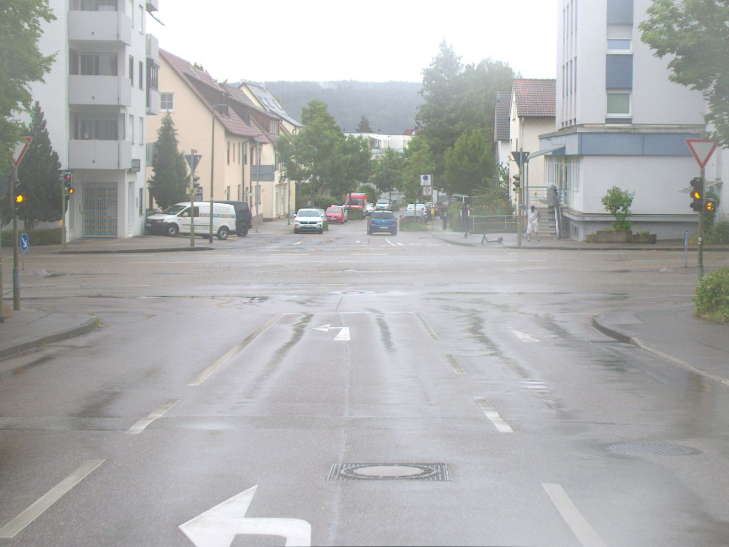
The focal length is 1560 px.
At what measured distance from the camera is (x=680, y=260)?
2086 inches

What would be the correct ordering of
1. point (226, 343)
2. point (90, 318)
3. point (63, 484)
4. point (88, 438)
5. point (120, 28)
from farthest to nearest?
point (120, 28), point (90, 318), point (226, 343), point (88, 438), point (63, 484)

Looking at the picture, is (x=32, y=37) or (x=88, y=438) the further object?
(x=32, y=37)

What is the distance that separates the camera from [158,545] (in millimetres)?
7831

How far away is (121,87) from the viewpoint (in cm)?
6710

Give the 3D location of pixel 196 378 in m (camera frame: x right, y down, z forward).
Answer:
(-1.88, 1.16, 17.52)

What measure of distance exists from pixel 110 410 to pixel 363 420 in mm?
2472

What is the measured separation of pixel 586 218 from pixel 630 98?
22.3 feet

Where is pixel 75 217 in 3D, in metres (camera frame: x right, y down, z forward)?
(-12.31, -2.38, 66.72)

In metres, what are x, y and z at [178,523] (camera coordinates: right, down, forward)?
(-1.00, 1.33, 8.42)

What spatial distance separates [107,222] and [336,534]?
6431cm

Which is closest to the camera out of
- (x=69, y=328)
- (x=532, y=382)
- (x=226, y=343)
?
(x=532, y=382)

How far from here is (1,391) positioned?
1576 cm

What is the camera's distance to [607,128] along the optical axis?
6779 centimetres

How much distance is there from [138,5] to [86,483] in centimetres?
6288

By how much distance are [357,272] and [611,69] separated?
23.1 metres

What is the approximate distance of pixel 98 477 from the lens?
393 inches

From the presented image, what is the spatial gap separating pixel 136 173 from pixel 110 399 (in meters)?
57.0

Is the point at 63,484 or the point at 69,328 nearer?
the point at 63,484

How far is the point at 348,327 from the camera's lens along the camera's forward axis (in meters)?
26.7

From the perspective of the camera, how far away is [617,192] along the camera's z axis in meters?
68.1

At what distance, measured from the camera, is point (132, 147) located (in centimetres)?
6738

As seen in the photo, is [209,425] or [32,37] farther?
[32,37]
